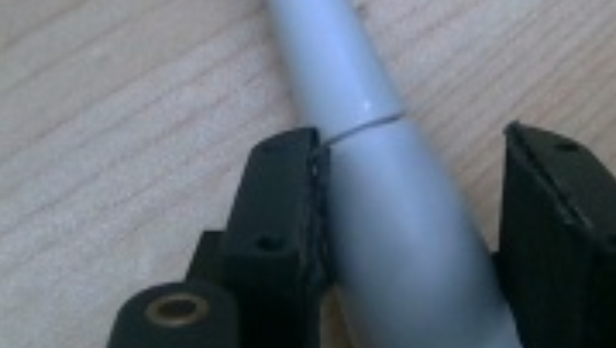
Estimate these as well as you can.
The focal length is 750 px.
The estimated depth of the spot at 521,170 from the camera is 88 mm.
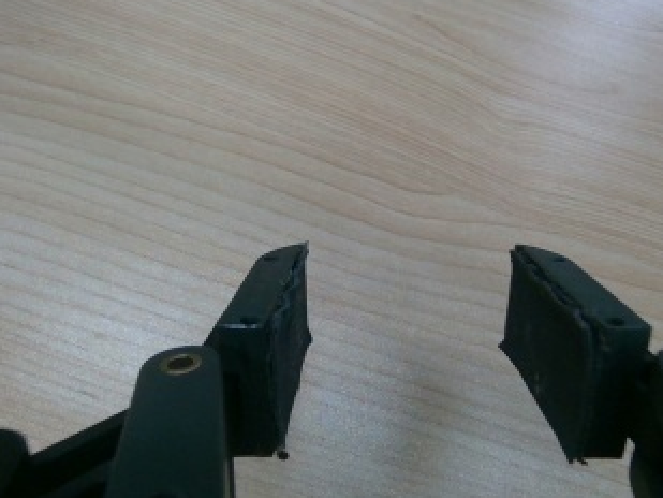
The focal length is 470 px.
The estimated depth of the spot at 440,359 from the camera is 129 mm.
